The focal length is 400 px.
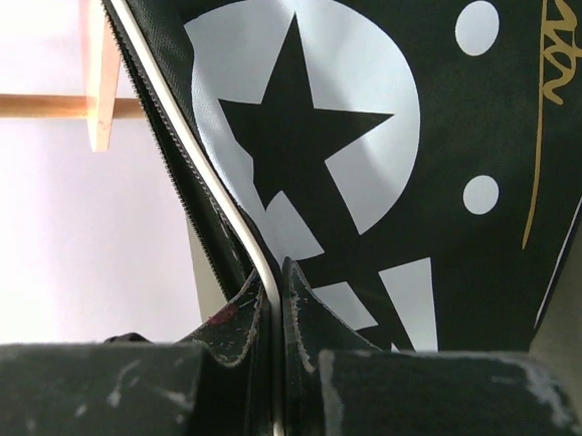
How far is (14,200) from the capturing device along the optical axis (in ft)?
2.585

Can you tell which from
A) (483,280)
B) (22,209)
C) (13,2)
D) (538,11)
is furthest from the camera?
(22,209)

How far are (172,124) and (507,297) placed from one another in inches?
7.70

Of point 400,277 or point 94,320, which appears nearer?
point 400,277

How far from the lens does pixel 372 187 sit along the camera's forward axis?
0.576 feet

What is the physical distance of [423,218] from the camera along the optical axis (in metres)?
0.187

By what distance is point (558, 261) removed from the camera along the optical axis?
8.32 inches

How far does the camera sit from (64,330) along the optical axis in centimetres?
78.9

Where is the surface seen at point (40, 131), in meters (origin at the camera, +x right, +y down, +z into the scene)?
(-0.536, -0.186, 0.831)

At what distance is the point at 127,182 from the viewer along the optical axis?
89.1 cm

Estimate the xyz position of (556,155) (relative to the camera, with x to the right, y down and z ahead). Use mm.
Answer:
(131, -31, 193)

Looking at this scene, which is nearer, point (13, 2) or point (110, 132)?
point (110, 132)

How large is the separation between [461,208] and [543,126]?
0.184ft

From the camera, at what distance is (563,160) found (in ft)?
0.636

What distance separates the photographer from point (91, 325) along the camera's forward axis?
0.811 metres

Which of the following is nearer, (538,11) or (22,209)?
(538,11)

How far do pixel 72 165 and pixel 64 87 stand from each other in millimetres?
161

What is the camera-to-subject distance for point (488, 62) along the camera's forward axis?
176mm

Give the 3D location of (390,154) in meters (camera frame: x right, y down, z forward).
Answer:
(0.044, -0.028, 0.175)

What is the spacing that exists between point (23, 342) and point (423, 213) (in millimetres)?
849

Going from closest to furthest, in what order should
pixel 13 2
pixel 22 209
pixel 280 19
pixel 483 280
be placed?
pixel 280 19, pixel 483 280, pixel 13 2, pixel 22 209

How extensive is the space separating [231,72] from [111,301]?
0.816 meters

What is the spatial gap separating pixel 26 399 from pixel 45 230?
2.993ft
